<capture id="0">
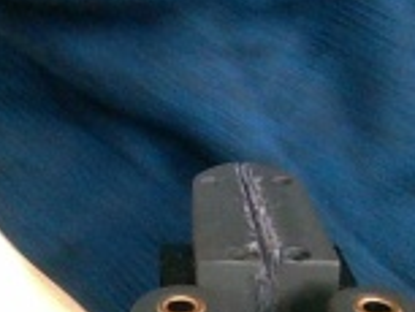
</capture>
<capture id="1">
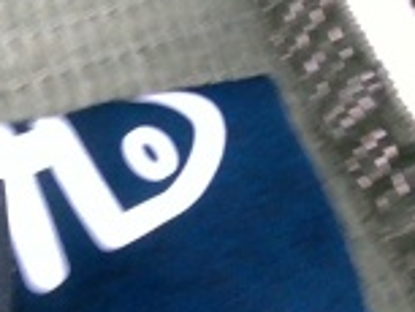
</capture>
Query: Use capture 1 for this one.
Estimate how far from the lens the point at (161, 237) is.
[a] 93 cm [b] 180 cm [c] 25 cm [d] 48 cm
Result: [c] 25 cm
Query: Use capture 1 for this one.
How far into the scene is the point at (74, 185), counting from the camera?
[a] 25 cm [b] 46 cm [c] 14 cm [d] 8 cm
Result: [a] 25 cm
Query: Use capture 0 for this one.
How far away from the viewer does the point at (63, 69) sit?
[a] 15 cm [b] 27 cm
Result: [a] 15 cm
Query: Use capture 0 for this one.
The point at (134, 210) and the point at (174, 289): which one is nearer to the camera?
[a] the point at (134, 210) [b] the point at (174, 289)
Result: [b] the point at (174, 289)
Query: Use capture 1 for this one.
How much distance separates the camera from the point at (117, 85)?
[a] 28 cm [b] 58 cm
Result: [a] 28 cm
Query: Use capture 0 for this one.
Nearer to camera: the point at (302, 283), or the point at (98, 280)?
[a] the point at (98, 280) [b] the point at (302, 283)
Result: [b] the point at (302, 283)
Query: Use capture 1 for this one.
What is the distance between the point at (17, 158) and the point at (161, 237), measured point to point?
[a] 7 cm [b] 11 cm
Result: [a] 7 cm
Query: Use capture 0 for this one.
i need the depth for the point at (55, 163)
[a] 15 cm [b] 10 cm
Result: [a] 15 cm
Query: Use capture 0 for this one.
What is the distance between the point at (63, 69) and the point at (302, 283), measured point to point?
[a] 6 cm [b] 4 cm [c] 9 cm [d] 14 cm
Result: [c] 9 cm
